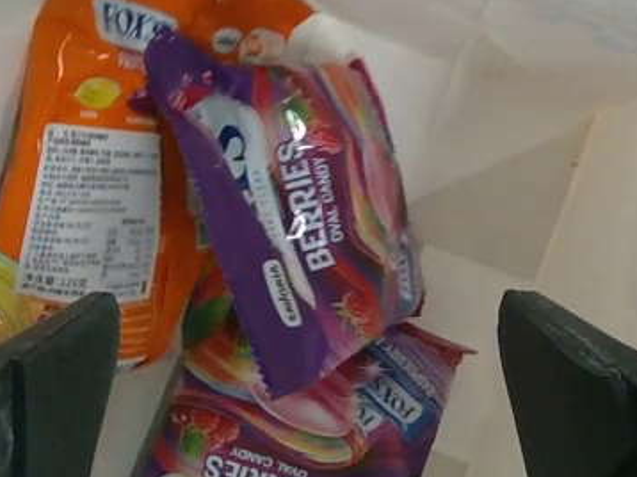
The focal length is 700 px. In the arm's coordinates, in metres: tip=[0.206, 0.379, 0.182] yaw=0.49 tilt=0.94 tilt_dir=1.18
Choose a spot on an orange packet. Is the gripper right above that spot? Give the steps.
Orange packet: at (93, 214)
Spot straight below the gripper: (54, 189)
Gap right in the picture ≈ 0.011 m
Gap up in the picture ≈ -0.011 m
Picture right, in the arm's axes = (cos(yaw), sin(yaw)) = (cos(0.49), sin(0.49)) = (0.882, 0.471)
Picture up, in the arm's axes = (-sin(yaw), cos(yaw)) = (-0.471, 0.882)
Move = gap right × picture right + gap up × picture up = 0.011 × (0.882, 0.471) + (-0.011) × (-0.471, 0.882) = (0.015, -0.005) m
Target = tip + move = (0.206, 0.379) + (0.015, -0.005) = (0.221, 0.374) m
Distance to move = √(0.015² + (-0.005)²) = 0.016 m
Lined up (within 0.02 m)? 0.016 < 0.02, so yes
